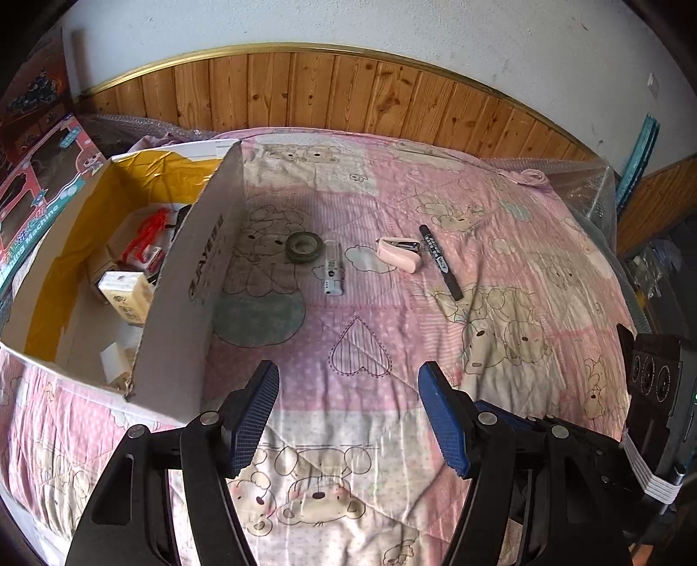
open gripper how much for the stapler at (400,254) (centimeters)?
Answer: Around 5.8 centimeters across.
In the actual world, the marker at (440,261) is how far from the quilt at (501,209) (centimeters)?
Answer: I'd say 28.9 centimeters.
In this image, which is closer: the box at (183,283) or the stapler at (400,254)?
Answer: The box is nearer the lens.
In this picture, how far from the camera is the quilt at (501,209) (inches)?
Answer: Roughly 19.5 inches from the viewpoint.
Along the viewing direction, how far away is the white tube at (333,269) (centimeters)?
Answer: That's 32.1 centimeters.
